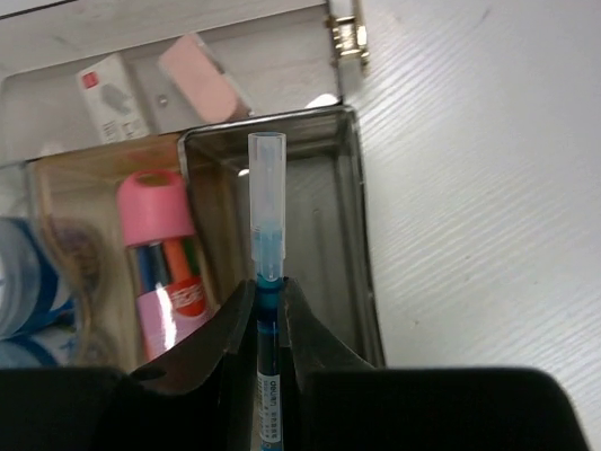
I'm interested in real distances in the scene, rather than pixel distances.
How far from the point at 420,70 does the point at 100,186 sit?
0.20m

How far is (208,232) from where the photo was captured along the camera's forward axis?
0.21 metres

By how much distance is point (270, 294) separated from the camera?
130 millimetres

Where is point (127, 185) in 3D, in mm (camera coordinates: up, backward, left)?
(21, -234, 92)

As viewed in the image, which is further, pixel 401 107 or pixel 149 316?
pixel 401 107

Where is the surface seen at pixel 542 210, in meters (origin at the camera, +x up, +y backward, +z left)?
(0.008, -0.241, -0.130)

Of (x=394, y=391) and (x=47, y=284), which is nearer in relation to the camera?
(x=394, y=391)

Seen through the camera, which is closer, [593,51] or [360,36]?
[360,36]

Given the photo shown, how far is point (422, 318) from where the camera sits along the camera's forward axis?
9.85 inches

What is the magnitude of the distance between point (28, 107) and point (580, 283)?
1.143 ft

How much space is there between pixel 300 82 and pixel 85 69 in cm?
12.9

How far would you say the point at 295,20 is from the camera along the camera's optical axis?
261 millimetres

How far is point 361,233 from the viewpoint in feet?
0.68

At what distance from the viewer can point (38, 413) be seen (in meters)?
0.03

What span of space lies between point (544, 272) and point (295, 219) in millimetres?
137

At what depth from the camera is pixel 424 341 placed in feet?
0.82

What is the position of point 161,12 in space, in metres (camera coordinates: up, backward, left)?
(0.114, -0.237, 0.075)

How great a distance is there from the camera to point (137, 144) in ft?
0.69

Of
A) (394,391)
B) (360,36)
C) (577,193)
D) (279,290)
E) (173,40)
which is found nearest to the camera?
(394,391)

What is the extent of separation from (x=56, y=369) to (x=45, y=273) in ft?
0.73

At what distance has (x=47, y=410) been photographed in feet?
0.10

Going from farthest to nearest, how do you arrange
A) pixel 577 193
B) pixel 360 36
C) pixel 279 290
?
pixel 577 193 > pixel 360 36 > pixel 279 290
